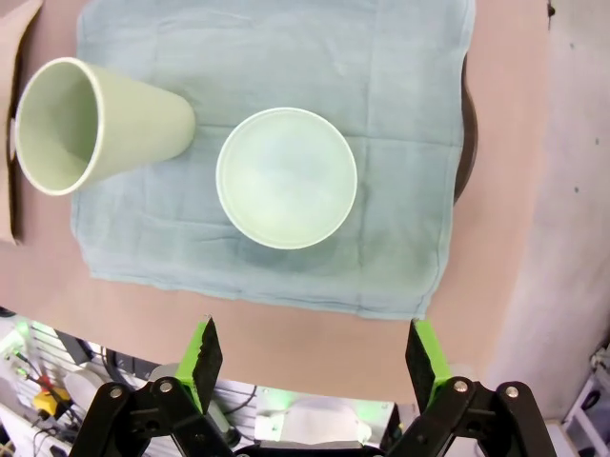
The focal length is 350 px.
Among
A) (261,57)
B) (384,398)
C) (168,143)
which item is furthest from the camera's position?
(384,398)

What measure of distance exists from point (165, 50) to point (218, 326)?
307 millimetres

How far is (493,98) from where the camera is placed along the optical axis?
0.286 m

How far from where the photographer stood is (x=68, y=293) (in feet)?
1.314

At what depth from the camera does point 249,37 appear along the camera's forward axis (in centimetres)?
28.7

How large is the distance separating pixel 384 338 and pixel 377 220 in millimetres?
136

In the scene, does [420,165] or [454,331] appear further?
[454,331]

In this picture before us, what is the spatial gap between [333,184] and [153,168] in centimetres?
19.2

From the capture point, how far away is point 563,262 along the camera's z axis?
3.952 feet

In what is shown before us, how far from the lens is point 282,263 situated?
1.095 feet

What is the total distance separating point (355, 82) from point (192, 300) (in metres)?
0.289

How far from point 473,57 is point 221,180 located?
0.262 meters

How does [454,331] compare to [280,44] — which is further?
[454,331]

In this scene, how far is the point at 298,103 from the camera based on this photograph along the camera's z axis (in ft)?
0.988

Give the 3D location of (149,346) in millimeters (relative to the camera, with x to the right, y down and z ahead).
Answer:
(-205, 147, 404)

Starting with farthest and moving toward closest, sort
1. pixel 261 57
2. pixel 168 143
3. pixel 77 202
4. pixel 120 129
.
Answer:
pixel 77 202, pixel 261 57, pixel 168 143, pixel 120 129

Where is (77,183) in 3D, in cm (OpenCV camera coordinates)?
(-13.5, -3.0, 17.3)

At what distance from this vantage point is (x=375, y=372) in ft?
1.246

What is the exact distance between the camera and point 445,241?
0.304 metres

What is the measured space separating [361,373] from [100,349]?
1.811 ft

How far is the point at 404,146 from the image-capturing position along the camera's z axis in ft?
0.988

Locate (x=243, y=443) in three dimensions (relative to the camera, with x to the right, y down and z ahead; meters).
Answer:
(-0.122, 0.408, 0.583)

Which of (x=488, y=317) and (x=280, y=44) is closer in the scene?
(x=280, y=44)
